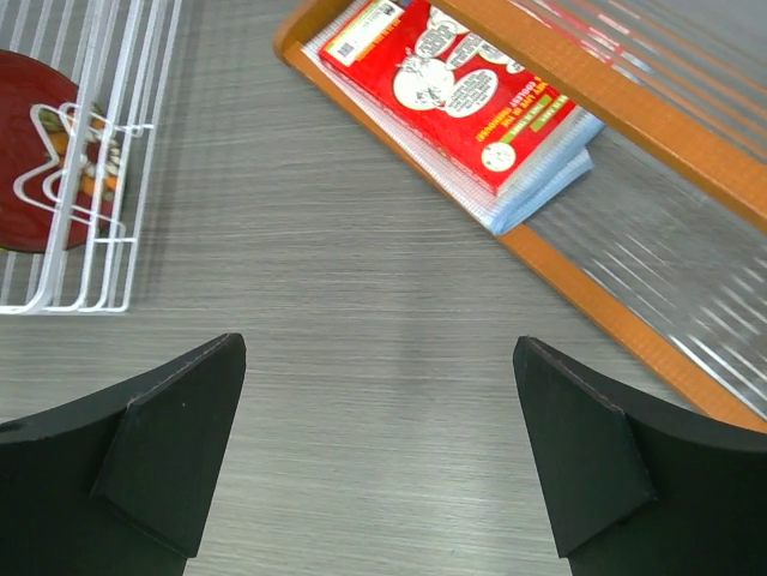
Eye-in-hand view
How far must I push the gripper forward so the fingertips line up with the red plate at (30,83) (centimetres)? Round it. 28 cm
Left or right: which way must the jaws travel to line up with the red plate at (30,83)? left
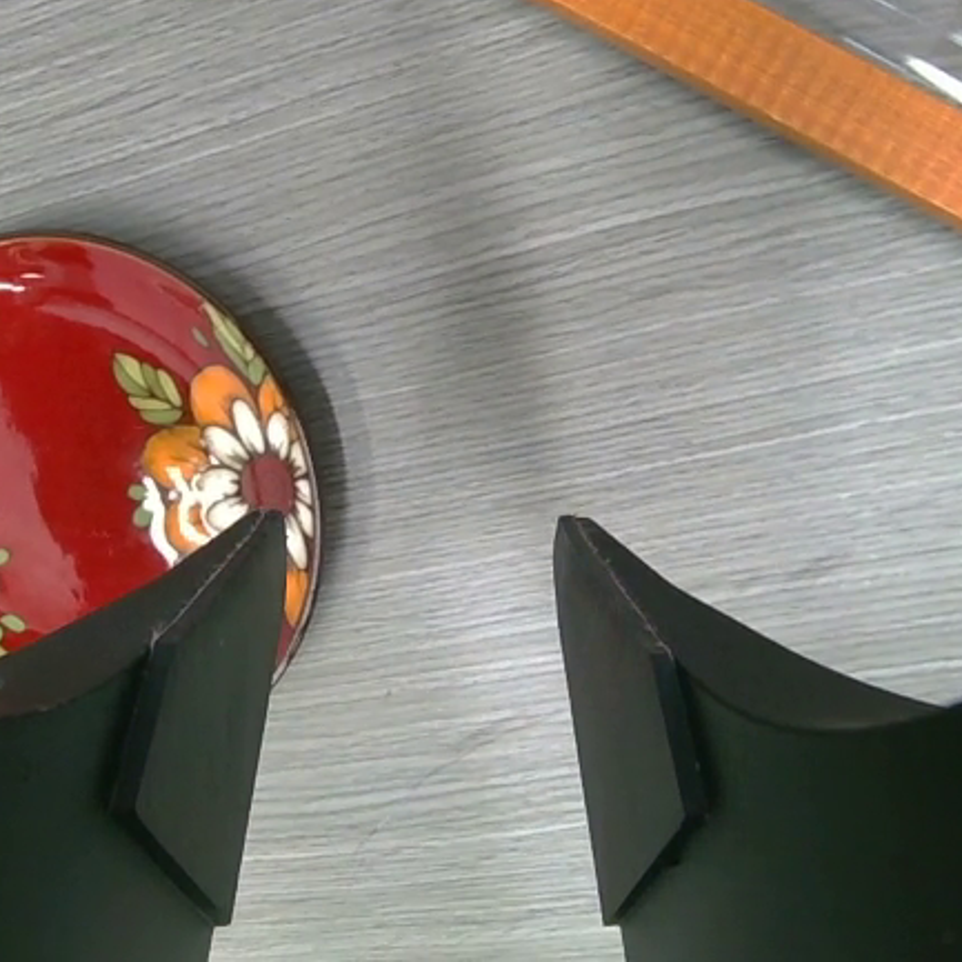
How far must I push the gripper forward so the fingertips line up with the red plate at (56,418) (centimetres)? Round it. 8 cm
Left or right: which way must the jaws travel to line up with the wooden slat at (674,16)? right
